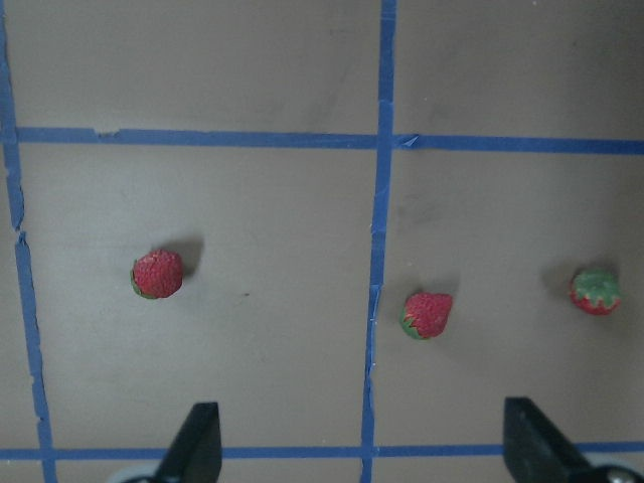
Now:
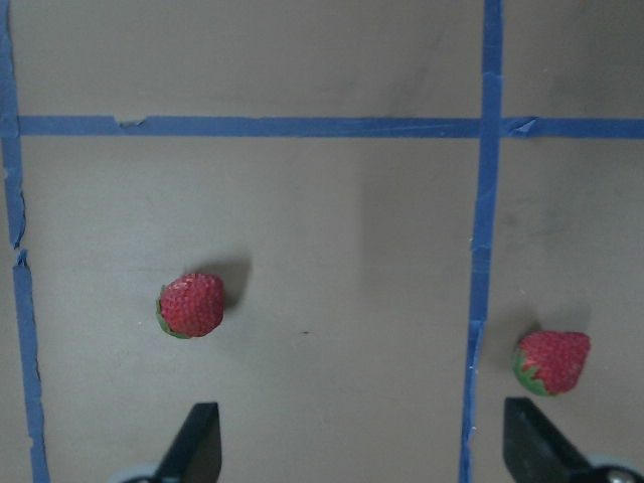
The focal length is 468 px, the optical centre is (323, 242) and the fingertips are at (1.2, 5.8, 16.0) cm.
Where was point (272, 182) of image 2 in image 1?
[218, 181]
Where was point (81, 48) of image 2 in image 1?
[65, 75]
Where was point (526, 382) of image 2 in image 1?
[406, 329]
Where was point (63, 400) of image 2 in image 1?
[58, 347]
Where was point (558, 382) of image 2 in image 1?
[427, 330]
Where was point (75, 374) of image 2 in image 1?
[67, 327]
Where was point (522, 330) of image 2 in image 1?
[409, 292]
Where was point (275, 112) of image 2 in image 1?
[220, 127]
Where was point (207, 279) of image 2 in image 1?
[169, 255]
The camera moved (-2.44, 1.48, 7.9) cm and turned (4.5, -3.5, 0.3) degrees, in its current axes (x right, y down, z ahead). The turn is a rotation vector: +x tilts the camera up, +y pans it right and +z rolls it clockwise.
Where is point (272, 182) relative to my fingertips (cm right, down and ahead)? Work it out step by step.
Same point in image 1: (218, 181)
Lens distortion: small
Corrected for the turn = (218, 181) rotated by (-4.5, 3.5, -0.3) degrees = (248, 219)
Shift in y = 219 - 182 = 37 px
Pixels from centre = 219 - 242 = -23 px
Depth = (focal length * move down - pixels from centre * move ahead) / shift = (468 * 1.48 - (-23) * 7.9) / 37 = (692.64 - (-181.7)) / 37 = 874.34 / 37 = 23.6 cm
Right of the camera = (x - centre x) * depth / focal length = (272 - 323) * 23.6 / 468 = -2.6 cm
Down from the camera = (y - centre y) * depth / focal length = (182 - 242) * 23.6 / 468 = -3.0 cm
Offset = (right, down, depth) - fingertips = (-2.6, -3.0, 23.6) - (1.2, 5.8, 16.0) = (-3.8, -8.8, 7.6) cm
Would the fingertips close on that exact spot? no
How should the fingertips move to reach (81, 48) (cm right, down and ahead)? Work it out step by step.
Same point in image 1: (65, 75)
Lens distortion: small
Corrected for the turn = (65, 75) rotated by (-4.5, 3.5, -0.3) degrees = (106, 121)
Shift in y = 121 - 48 = 73 px
Pixels from centre = 121 - 242 = -121 px
Depth = (focal length * move down - pixels from centre * move ahead) / shift = (468 * 1.48 - (-121) * 7.9) / 73 = (692.64 - (-955.9)) / 73 = 1648.54 / 73 = 22.6 cm
Right of the camera = (x - centre x) * depth / focal length = (81 - 323) * 22.6 / 468 = -11.7 cm
Down from the camera = (y - centre y) * depth / focal length = (48 - 242) * 22.6 / 468 = -9.4 cm
Offset = (right, down, depth) - fingertips = (-11.7, -9.4, 22.6) - (1.2, 5.8, 16.0) = (-12.9, -15.2, 6.6) cm
Would the fingertips close on that exact spot? no
